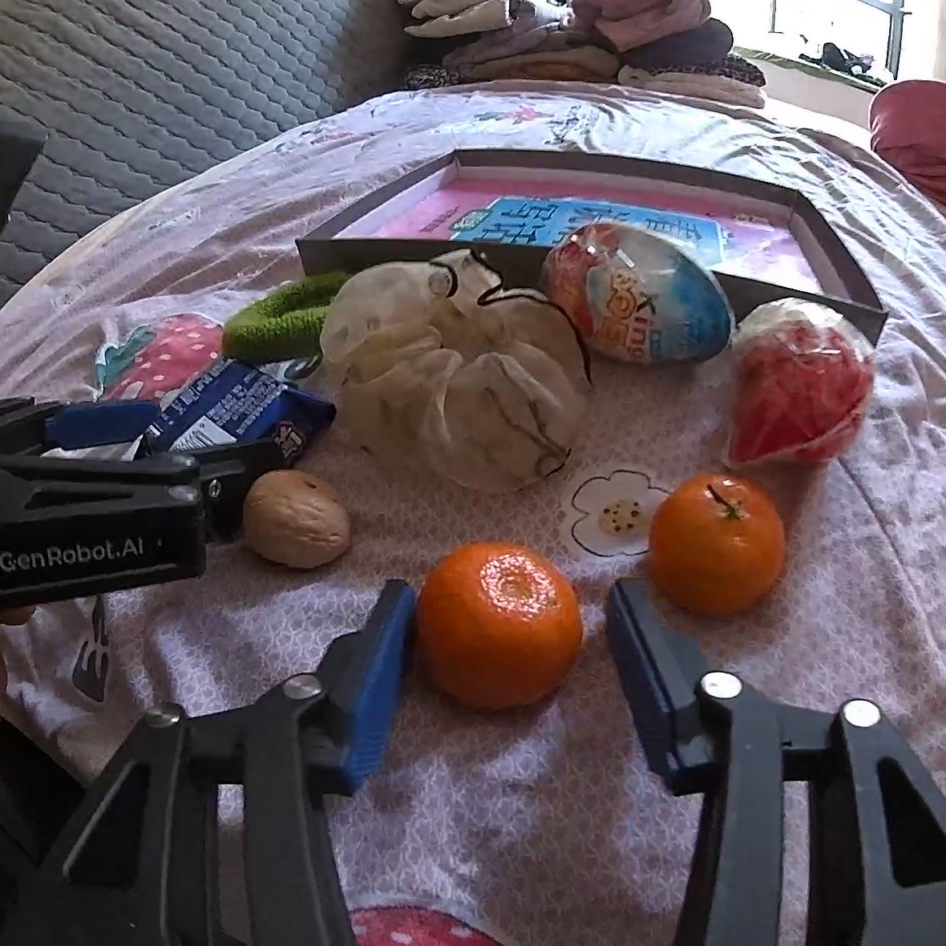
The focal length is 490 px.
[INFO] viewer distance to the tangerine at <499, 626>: 4 inches
